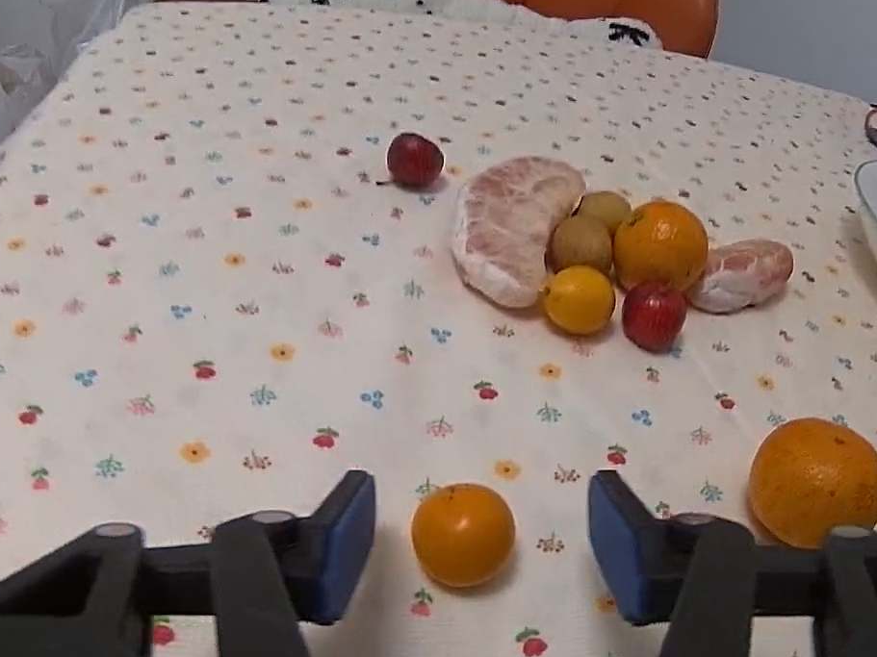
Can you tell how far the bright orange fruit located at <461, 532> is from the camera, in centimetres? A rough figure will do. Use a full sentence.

Along the camera's viewing axis, the bright orange fruit located at <461, 532> is 16 cm out.

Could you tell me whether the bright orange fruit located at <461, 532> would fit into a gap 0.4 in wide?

No

